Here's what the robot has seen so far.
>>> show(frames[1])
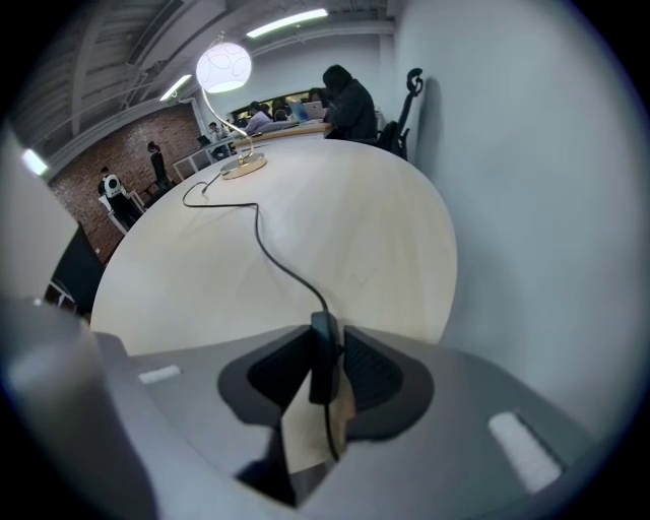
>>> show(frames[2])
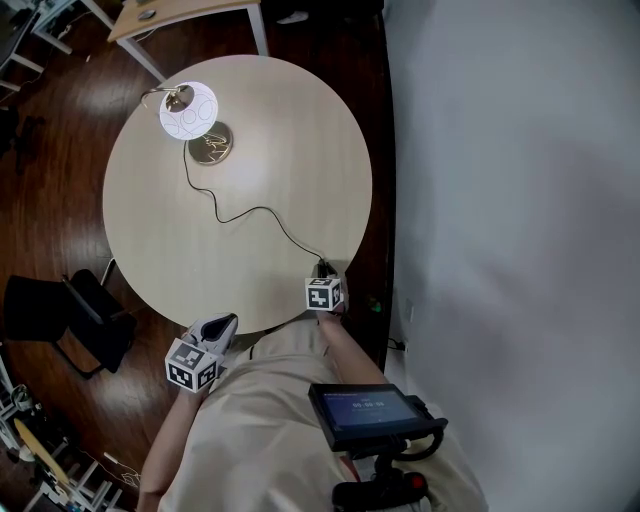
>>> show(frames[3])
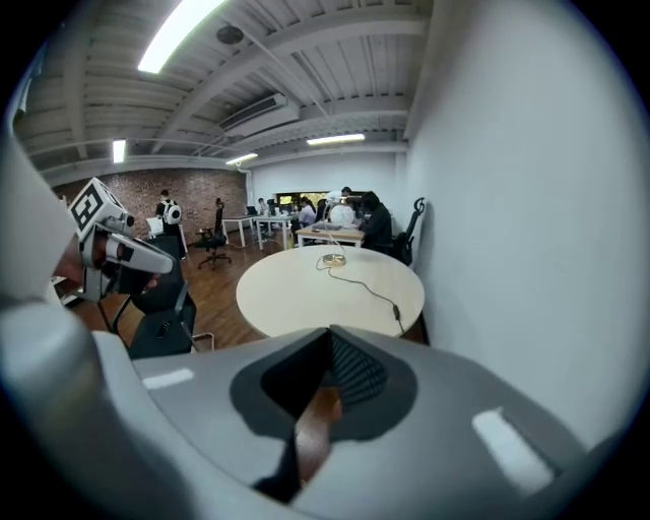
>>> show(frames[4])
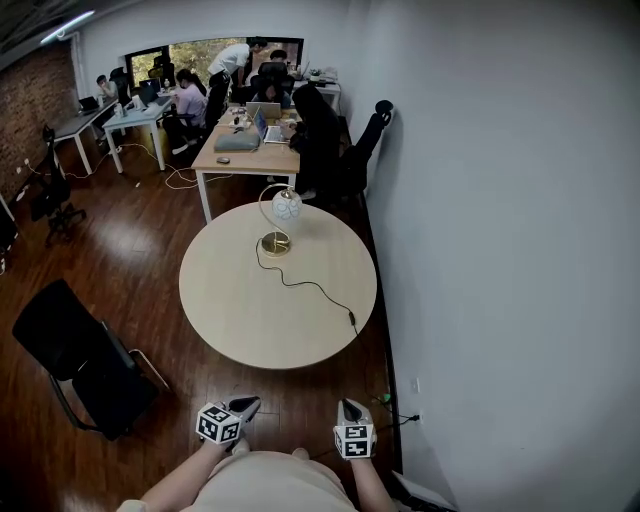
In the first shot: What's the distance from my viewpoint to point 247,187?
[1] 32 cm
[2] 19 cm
[1]
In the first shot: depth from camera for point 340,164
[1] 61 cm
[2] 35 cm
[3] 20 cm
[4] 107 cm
[2]
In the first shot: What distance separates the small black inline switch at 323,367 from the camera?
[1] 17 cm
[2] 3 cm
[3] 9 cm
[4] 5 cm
[3]
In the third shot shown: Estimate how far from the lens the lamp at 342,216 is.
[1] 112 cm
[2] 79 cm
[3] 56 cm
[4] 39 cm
[2]
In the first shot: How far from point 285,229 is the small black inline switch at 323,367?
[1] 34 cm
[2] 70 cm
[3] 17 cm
[3]
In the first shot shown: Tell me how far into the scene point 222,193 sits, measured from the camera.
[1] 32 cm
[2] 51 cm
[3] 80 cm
[1]
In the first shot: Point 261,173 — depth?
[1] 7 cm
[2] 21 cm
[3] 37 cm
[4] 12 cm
[3]
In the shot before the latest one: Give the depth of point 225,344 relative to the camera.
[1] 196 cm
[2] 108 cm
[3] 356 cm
[2]
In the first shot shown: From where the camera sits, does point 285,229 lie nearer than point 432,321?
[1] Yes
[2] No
[2]
